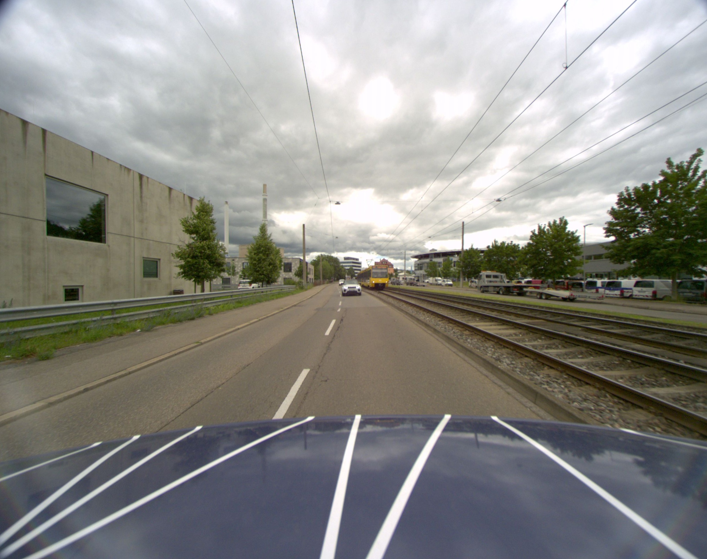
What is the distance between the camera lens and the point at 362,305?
60.3 ft

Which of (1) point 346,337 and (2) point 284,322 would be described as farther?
(2) point 284,322

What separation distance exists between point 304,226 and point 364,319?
141ft

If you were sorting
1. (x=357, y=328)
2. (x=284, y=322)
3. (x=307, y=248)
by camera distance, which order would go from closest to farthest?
(x=357, y=328) → (x=284, y=322) → (x=307, y=248)

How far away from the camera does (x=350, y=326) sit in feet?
31.4

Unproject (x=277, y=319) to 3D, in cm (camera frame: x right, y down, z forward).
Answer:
(-369, 192, 1294)

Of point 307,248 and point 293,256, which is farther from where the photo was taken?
point 293,256

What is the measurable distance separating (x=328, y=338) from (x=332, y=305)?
10.5 m

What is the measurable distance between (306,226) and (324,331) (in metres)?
44.6

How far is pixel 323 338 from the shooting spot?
794cm

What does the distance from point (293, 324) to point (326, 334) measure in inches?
102

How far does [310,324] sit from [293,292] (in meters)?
19.2

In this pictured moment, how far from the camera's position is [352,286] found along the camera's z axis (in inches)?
1020

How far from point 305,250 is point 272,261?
2432 cm

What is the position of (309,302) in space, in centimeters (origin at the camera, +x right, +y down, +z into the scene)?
(-348, 180, 2084)

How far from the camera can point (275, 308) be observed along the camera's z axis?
16.5m

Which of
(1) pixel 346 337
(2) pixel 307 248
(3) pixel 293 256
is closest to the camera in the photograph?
(1) pixel 346 337

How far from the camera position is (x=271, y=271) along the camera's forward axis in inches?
1050

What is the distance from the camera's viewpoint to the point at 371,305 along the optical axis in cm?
1851

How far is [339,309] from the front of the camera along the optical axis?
15286 millimetres

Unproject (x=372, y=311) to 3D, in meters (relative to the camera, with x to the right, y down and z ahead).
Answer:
(1.06, 1.78, 14.79)

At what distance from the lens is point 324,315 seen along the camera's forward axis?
13.9m
